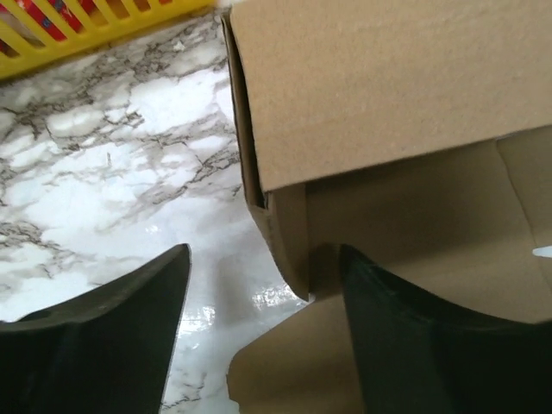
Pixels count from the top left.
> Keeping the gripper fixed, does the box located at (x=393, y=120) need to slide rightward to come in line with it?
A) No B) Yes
A
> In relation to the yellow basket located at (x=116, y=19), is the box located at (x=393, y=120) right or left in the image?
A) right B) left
A
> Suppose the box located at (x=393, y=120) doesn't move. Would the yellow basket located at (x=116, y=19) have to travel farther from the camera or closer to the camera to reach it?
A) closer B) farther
A
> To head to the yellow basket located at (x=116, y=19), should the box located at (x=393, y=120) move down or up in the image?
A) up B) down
A
